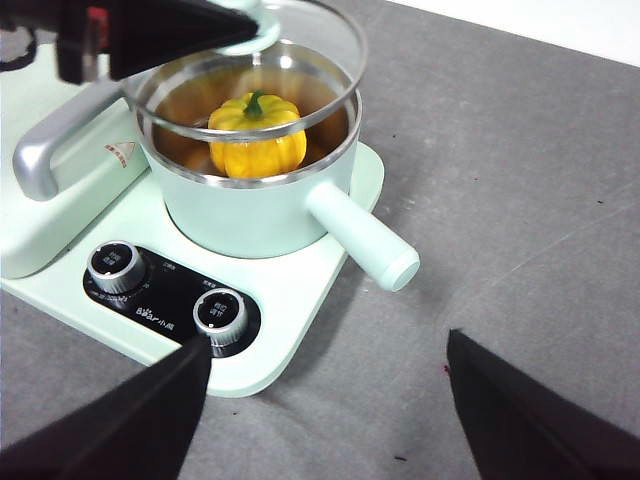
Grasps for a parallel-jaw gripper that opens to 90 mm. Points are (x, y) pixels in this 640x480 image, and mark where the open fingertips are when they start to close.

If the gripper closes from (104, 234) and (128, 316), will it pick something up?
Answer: Yes

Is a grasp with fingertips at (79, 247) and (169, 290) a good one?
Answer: Yes

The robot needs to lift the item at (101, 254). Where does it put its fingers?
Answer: [[116, 236], [125, 310]]

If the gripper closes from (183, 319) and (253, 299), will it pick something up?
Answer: Yes

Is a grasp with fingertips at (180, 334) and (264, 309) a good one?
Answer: Yes

